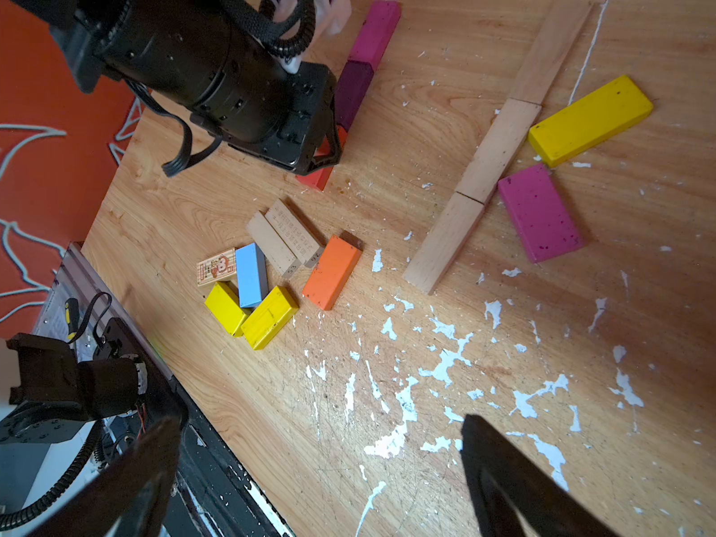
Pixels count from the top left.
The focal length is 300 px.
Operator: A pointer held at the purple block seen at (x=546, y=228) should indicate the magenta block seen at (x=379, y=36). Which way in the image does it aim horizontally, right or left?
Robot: Left.
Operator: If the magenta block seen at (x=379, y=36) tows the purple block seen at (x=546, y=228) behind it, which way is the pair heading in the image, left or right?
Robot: Left.
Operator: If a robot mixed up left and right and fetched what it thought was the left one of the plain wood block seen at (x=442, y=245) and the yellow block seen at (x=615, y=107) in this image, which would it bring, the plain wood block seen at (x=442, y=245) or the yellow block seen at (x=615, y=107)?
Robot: The yellow block.
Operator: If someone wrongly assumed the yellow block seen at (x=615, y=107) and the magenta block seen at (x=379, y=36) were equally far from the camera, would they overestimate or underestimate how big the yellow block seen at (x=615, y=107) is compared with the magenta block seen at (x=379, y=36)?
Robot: Overestimate.
